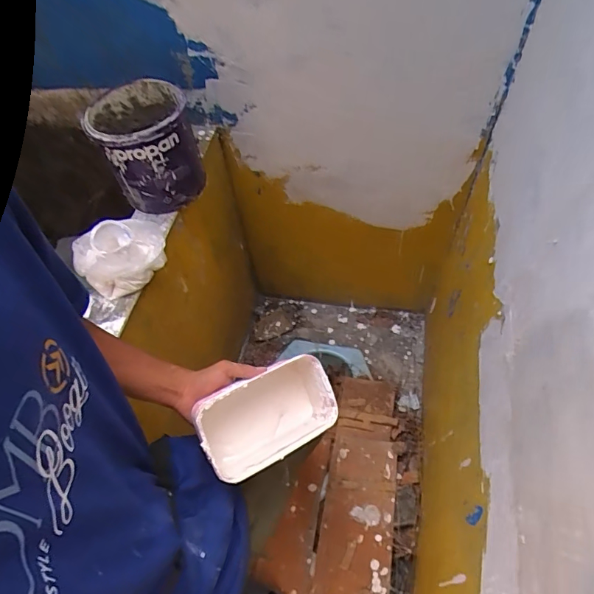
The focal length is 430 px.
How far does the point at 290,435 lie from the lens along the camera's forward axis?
2.042ft

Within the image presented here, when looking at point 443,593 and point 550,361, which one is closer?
point 550,361

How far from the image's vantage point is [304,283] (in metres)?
1.52

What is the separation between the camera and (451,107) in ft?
3.06

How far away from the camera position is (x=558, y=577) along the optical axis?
413 millimetres

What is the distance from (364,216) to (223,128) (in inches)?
16.91

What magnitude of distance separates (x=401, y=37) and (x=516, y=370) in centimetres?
71.0

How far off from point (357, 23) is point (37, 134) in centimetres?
87.1

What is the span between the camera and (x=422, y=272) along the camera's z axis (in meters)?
1.34

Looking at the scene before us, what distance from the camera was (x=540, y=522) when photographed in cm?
47.3

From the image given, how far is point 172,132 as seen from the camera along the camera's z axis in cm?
75.3

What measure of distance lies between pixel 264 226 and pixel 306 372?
2.421 ft

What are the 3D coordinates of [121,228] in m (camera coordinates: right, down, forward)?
(-0.312, -0.122, 0.764)

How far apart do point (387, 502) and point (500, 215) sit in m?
0.81

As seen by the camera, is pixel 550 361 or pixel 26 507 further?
pixel 550 361

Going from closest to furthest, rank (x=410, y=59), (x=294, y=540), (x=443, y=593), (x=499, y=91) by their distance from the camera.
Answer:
(x=499, y=91) < (x=410, y=59) < (x=443, y=593) < (x=294, y=540)

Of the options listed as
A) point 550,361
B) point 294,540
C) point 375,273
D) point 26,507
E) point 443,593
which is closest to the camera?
point 26,507

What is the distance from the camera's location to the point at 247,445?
0.61 m

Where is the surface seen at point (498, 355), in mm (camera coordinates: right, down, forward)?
(325, 94, 690)

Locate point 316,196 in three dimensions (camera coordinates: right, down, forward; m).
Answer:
(0.052, -0.269, 1.144)

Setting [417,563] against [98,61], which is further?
[417,563]

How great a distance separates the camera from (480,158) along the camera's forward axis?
0.96 meters

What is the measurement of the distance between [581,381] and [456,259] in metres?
0.80
